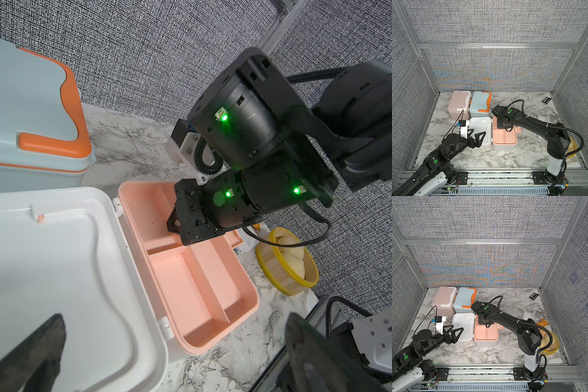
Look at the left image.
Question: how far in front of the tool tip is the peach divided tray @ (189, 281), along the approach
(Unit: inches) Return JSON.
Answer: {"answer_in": 6.4}

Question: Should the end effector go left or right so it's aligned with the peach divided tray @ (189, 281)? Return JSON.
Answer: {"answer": "right"}

